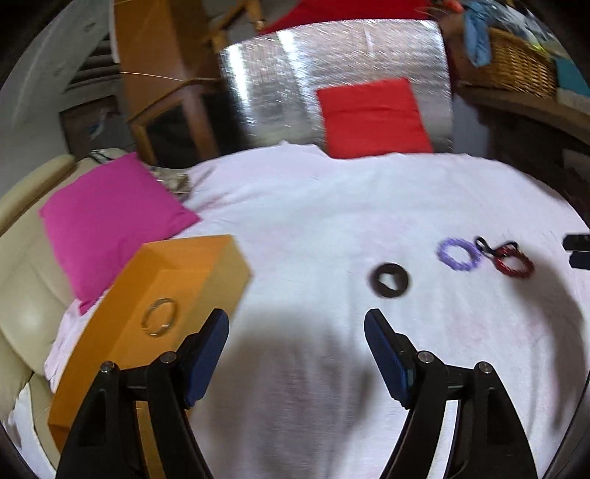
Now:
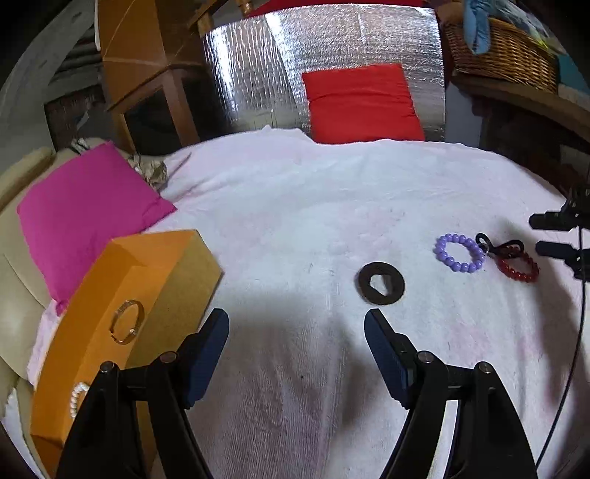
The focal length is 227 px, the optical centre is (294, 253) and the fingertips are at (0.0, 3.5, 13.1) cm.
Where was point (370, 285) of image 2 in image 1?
[382, 282]
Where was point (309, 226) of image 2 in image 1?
[328, 234]
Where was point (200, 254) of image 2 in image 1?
[235, 256]
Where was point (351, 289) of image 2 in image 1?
[365, 286]
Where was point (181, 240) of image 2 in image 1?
[216, 244]
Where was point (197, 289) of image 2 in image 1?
[232, 287]
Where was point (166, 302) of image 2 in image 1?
[207, 296]
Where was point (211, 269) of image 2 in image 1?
[243, 271]
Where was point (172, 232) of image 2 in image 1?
[206, 237]
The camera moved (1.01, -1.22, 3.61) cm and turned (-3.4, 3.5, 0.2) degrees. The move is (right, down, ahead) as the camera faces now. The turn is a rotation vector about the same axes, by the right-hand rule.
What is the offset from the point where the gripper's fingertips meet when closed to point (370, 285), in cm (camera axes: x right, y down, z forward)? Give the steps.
Same point in image 1: (382, 282)
Lens distortion: small
Corrected for the turn = (382, 282) rotated by (3.4, -3.5, -0.2) degrees = (366, 268)
Parallax in y = 268 - 285 = -17 px
Pixels from centre = 268 - 253 = 15 px
Depth = (focal length * move down - pixels from centre * move ahead) / parallax = (227 * (-1.22) - 15 * 3.61) / (-17) = (-276.94 - 54.15) / (-17) = -331.09 / (-17) = 19.5 cm
Right of the camera: about 6.8 cm
Down from the camera: about 2.9 cm
Offset = (right, down, depth) - fingertips = (6.8, 2.9, 19.5) - (0.0, 3.5, 13.1) = (6.8, -0.6, 6.4) cm
Is that point where the fingertips would close? no
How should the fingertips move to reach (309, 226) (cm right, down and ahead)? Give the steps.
Same point in image 1: (328, 234)
Lens distortion: small
Corrected for the turn = (328, 234) rotated by (3.4, -3.5, -0.2) degrees = (314, 220)
Parallax in y = 220 - 226 = -6 px, too small to triangulate
Estimated depth: about 29.0 cm
Right of the camera = (x - centre x) * depth / focal length = (309 - 294) * 29.0 / 227 = 1.9 cm
Down from the camera = (y - centre y) * depth / focal length = (226 - 253) * 29.0 / 227 = -3.4 cm
Offset = (right, down, depth) - fingertips = (1.9, -3.4, 29.0) - (0.0, 3.5, 13.1) = (1.9, -6.9, 15.9) cm
Is that point where the fingertips would close? no
